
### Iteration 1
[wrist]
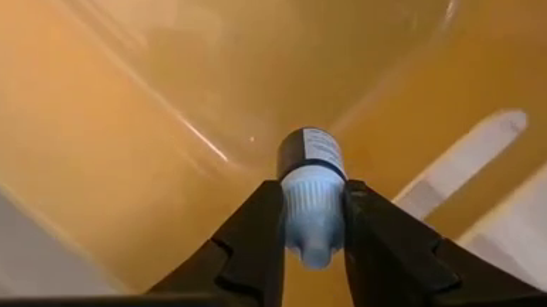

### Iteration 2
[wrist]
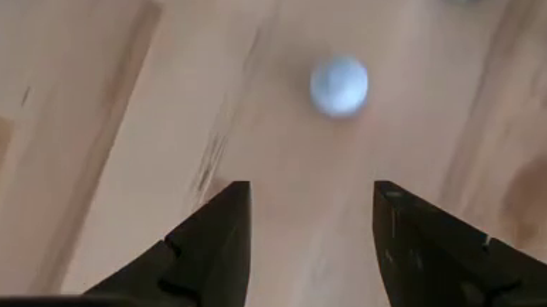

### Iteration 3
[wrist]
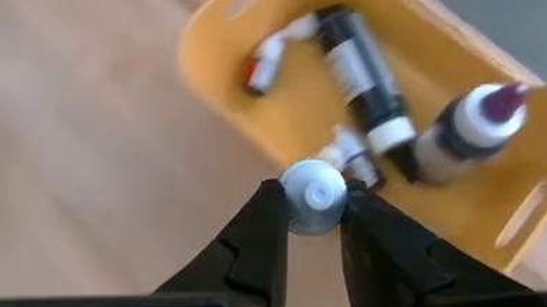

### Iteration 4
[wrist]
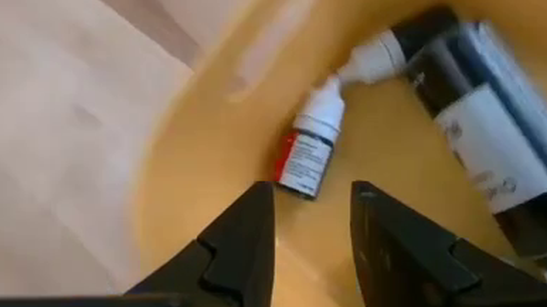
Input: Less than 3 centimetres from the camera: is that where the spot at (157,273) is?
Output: nope
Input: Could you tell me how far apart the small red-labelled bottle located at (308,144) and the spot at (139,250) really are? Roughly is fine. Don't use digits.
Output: eight centimetres
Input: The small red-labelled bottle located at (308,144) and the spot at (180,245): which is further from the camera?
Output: the small red-labelled bottle located at (308,144)
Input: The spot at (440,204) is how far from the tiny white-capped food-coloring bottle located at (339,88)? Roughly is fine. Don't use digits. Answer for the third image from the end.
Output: seven centimetres
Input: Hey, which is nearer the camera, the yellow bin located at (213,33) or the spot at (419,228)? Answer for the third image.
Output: the spot at (419,228)
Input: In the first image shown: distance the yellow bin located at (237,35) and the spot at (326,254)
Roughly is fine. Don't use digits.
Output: ten centimetres
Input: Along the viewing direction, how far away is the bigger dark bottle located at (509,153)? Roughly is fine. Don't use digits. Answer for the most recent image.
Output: fourteen centimetres
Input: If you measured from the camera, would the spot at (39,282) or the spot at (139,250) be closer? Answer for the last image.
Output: the spot at (139,250)
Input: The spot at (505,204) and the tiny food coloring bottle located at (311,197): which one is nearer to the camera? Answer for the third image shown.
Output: the tiny food coloring bottle located at (311,197)
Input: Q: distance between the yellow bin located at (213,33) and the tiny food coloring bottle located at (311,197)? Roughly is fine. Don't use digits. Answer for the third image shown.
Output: nineteen centimetres
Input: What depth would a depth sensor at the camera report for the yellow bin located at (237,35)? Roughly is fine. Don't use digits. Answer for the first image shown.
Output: sixteen centimetres
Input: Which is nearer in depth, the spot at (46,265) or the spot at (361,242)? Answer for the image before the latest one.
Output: the spot at (361,242)
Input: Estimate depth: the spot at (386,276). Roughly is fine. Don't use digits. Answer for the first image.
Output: seven centimetres
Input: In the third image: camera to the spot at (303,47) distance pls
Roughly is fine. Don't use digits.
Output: thirty-three centimetres
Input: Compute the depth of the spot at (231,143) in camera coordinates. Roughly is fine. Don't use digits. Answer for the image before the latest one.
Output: thirty-one centimetres
